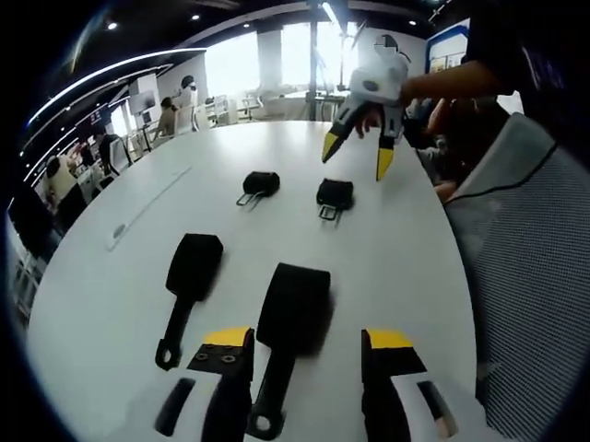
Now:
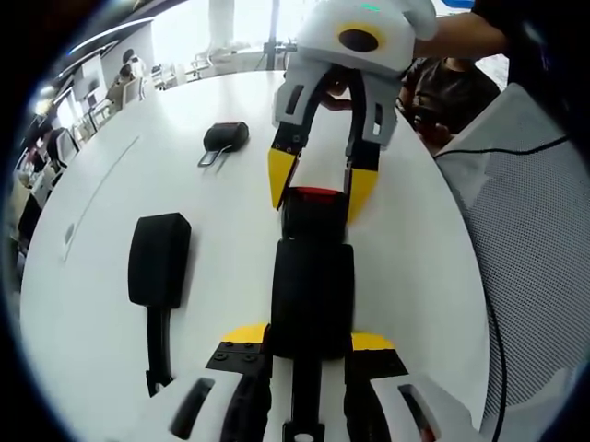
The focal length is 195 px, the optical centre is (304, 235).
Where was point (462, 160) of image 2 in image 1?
[470, 206]
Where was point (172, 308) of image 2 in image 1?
[197, 300]
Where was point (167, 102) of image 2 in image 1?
[217, 139]
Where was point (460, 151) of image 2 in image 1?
[468, 196]
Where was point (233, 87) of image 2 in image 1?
[277, 134]
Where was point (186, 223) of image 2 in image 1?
[220, 244]
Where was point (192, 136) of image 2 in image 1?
[236, 175]
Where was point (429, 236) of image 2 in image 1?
[420, 277]
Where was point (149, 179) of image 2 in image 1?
[197, 205]
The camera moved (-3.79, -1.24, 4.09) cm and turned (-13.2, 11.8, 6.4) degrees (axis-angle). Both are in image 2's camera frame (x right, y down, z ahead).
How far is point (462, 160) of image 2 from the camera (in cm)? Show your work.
Match in image 1: (470, 206)
Lens distortion: too large to triangulate
Estimated depth ≈ 20.3 cm
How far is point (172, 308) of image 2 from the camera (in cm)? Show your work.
Match in image 1: (197, 300)
Lens distortion: too large to triangulate
Estimated depth ≈ 11.3 cm
